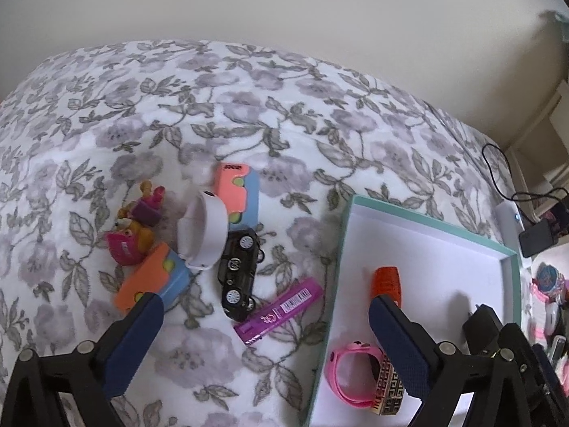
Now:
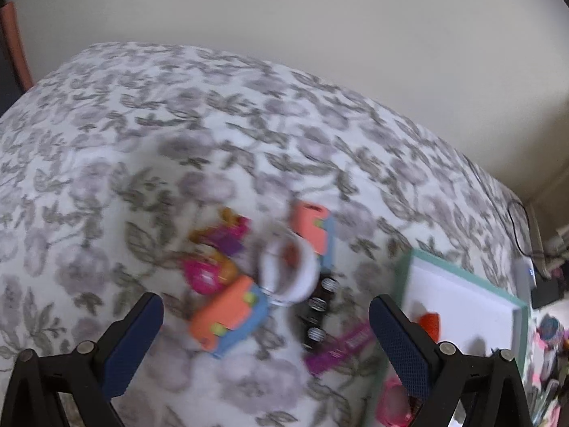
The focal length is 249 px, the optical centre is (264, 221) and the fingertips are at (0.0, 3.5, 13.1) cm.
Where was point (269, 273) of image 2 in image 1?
[183, 237]
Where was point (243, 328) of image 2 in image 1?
[166, 296]
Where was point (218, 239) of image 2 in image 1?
[133, 211]
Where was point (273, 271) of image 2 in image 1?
[186, 234]
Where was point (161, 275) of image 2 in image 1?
[97, 255]
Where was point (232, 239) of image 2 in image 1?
[147, 209]
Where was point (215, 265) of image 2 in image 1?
[131, 235]
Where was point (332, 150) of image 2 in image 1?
[262, 109]
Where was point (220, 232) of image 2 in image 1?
[135, 204]
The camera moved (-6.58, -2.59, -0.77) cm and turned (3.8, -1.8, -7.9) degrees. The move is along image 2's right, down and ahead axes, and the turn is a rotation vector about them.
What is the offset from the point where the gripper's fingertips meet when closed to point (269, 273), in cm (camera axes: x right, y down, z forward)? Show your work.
In image 1: (183, 237)
Lens distortion: small
Corrected for the turn = (183, 237) rotated by (-3.8, 1.8, 7.9) degrees = (189, 243)
Disparity in x = 189 - 269 = -80 px
Pixels from centre = 189 - 264 = -75 px
Depth = (focal length × move right - pixels from centre × move ahead) / disparity = (249 × (-6.58) - (-75) × (-0.77)) / (-80) = (-1638.42 - 57.75) / (-80) = -1696.17 / (-80) = 21.2 cm
Right of the camera = (x - centre x) × depth / focal length = (269 - 264) × 21.2 / 249 = 0.4 cm
Down from the camera = (y - centre y) × depth / focal length = (273 - 221) × 21.2 / 249 = 4.4 cm
Offset = (right, down, depth) - fingertips = (0.4, 4.4, 21.2) - (0.0, 3.5, 13.1) = (0.4, 0.9, 8.1) cm
If I closed now, would that point be between the fingertips? no
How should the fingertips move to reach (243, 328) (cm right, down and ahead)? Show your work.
In image 1: (166, 296)
Lens distortion: too large to triangulate
Depth ≈ 18.8 cm
Right of the camera ≈ -1.7 cm
Down from the camera ≈ 8.6 cm
Offset = (right, down, depth) - fingertips = (-1.7, 8.6, 18.8) - (0.0, 3.5, 13.1) = (-1.7, 5.1, 5.7) cm
If I closed now, would that point be between the fingertips? no
